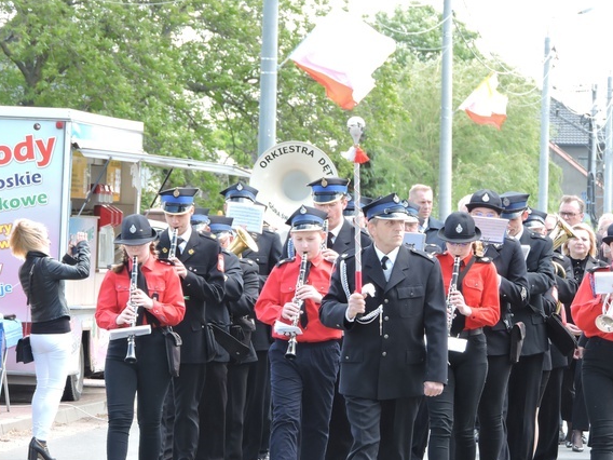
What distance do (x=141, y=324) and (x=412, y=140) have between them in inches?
1780

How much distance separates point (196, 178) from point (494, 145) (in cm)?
2452

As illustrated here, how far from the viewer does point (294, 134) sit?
102 ft

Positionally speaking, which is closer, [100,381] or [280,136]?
[100,381]

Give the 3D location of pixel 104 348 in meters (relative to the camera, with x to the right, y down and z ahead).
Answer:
(-2.57, 1.50, 18.05)

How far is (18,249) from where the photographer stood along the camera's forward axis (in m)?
12.8

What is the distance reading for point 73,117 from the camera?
1641 cm

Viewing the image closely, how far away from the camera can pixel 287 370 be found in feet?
33.6

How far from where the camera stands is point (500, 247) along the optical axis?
10594mm

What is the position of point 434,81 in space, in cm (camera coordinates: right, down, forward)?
(505, -585, 5592)

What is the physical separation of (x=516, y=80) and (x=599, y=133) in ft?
31.2

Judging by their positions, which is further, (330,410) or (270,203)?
(270,203)

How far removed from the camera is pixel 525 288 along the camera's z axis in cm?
1053

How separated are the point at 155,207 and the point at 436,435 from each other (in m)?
11.8

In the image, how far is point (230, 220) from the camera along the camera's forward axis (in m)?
11.7

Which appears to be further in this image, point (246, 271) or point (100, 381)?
point (100, 381)

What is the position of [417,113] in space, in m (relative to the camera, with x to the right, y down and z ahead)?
(4.28, -4.49, 54.90)

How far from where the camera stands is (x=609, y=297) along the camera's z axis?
9.09 metres

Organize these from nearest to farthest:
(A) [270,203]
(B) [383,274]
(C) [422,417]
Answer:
(B) [383,274] → (C) [422,417] → (A) [270,203]

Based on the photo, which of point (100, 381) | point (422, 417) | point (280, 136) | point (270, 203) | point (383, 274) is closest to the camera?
point (383, 274)

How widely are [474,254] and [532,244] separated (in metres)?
1.13

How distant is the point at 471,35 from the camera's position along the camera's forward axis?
73.1 meters

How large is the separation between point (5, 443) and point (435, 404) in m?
5.46
